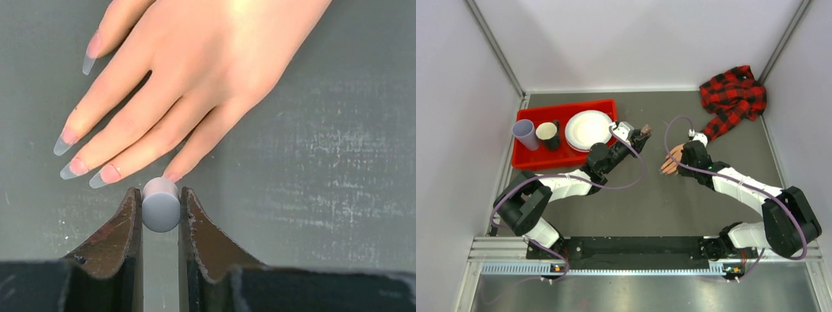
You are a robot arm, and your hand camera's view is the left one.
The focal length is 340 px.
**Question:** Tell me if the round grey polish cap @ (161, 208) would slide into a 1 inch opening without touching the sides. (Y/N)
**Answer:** Y

